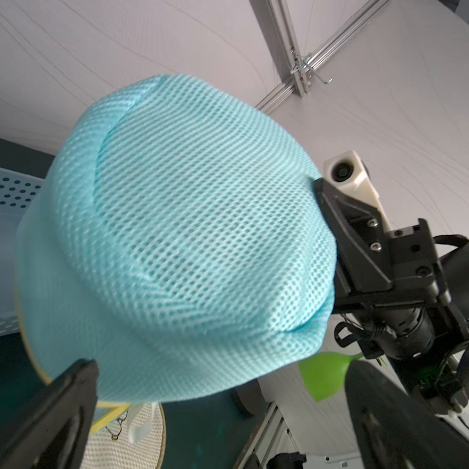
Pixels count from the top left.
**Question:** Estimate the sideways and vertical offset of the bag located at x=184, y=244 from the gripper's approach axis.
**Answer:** 0.015 meters left and 0.035 meters up

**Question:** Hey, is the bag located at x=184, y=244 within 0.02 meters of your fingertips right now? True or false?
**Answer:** false

